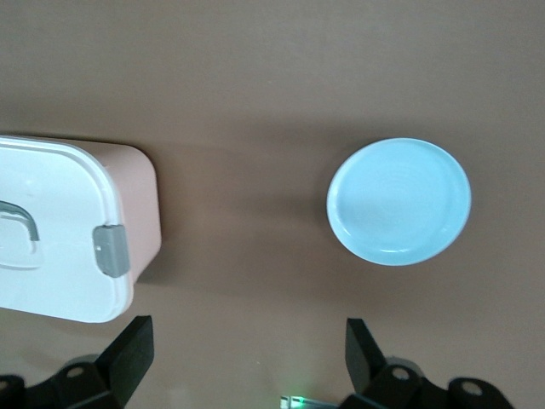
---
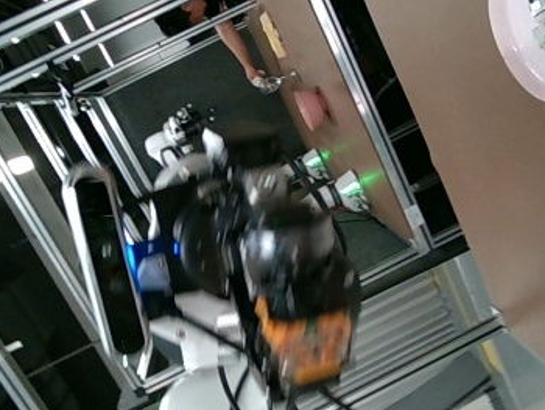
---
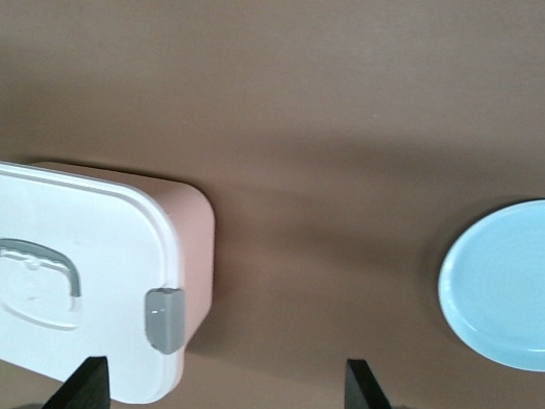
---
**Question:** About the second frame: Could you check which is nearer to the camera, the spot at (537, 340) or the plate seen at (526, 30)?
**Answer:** The plate seen at (526, 30)

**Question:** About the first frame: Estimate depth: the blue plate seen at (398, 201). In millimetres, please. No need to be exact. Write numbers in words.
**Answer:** Four hundred fifty-eight millimetres

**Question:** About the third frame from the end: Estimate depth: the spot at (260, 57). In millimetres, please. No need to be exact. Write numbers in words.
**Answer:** Four hundred twenty-six millimetres

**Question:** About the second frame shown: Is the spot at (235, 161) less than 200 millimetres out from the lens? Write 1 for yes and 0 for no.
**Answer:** 0

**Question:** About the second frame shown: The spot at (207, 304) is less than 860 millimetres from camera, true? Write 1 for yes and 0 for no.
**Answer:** 1

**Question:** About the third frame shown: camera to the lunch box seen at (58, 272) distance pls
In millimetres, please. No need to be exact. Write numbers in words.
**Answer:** Three hundred ninety-three millimetres

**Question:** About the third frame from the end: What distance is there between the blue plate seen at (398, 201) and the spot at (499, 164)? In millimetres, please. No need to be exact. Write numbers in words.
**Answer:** One hundred thirty-three millimetres

